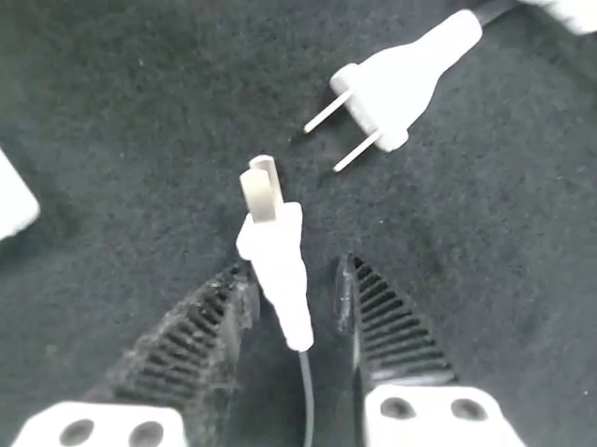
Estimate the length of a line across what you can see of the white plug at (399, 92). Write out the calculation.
Physical size ≈ 1.9 cm
Opposite edges: (380, 52), (413, 122)
Apparent size = √((413 − 380)² + (122 − 52)²) = 77 px
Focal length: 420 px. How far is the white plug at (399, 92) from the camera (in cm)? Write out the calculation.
Depth = focal length × physical size ÷ apparent size = 420 × 1.9 ÷ 77 = 10.4 cm
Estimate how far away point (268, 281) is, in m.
0.109
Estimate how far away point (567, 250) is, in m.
0.138
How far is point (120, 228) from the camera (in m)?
0.109
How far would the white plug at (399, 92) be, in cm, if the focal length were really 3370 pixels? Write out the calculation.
Depth = focal length × physical size ÷ apparent size = 3370 × 1.9 ÷ 77 = 83.2 cm
